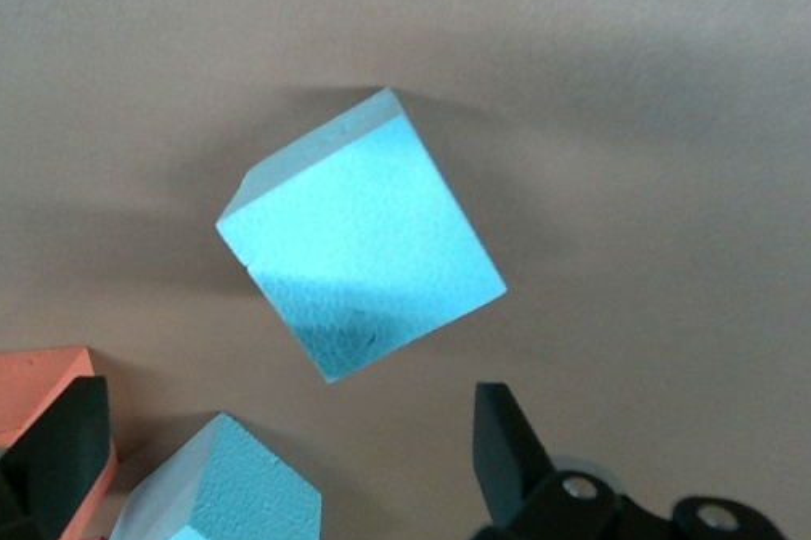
**Question:** Given the gripper's current pointing direction, how far ahead of the fingertips is the light blue block near (358, 235)?
**Answer:** It's 0.8cm.

**Question:** Which way is the light blue block near (358, 235) from the gripper, left or right?
**Answer:** That's right.

